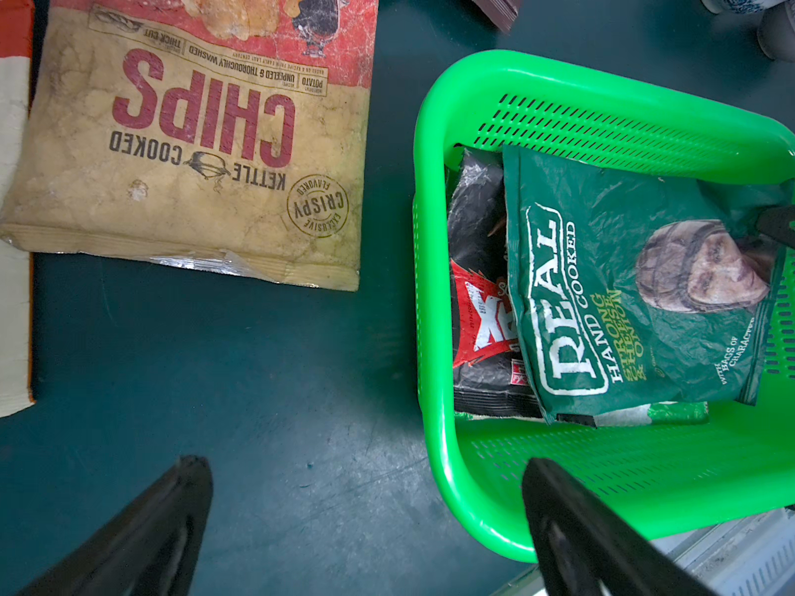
What's the left-right, up-down, front-back correction to get the jaws on the tan CHIPS bag @ [195, 141] in cm? Positive means right and up and forward.
Answer:
[-11.4, +7.0, +17.6]
